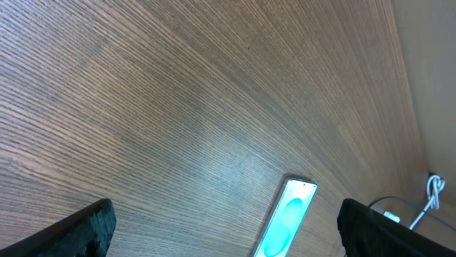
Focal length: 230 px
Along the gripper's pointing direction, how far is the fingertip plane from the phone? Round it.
about 17 cm
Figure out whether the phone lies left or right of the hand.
right
